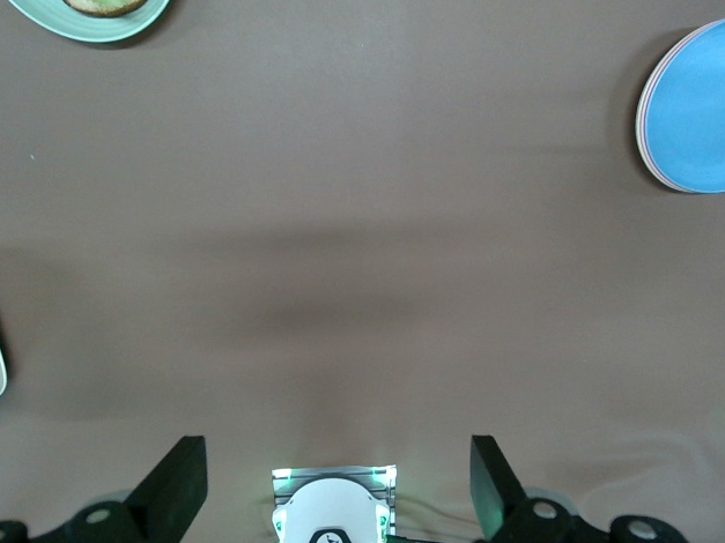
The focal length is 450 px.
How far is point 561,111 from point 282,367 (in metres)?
0.495

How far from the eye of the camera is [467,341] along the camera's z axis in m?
0.637

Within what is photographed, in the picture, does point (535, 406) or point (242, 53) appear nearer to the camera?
point (242, 53)

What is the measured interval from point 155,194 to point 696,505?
99.8cm

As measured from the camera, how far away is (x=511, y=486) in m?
0.115

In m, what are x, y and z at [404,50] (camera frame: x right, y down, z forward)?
(0.048, -0.254, 0.513)

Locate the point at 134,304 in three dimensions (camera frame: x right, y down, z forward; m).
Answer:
(-0.301, 0.043, 0.592)

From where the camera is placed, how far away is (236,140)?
1.752 ft

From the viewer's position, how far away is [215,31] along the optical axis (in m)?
0.497

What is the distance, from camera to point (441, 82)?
525 mm

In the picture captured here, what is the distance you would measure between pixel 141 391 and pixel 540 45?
68.7 cm

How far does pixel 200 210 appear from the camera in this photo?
0.558 metres

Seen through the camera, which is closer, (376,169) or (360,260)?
(376,169)

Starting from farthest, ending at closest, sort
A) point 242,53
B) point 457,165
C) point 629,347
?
1. point 629,347
2. point 457,165
3. point 242,53

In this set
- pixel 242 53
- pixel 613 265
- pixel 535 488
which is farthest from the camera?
pixel 535 488

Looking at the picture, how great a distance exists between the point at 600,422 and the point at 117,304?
28.89 inches

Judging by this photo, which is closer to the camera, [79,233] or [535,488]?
[79,233]

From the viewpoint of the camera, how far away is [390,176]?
556 mm

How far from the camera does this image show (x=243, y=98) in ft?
1.707

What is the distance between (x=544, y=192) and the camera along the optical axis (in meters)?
0.574

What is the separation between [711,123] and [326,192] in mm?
486

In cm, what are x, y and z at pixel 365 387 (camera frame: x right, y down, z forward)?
(0.5, 16.9, 65.1)

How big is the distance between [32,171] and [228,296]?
0.882 ft
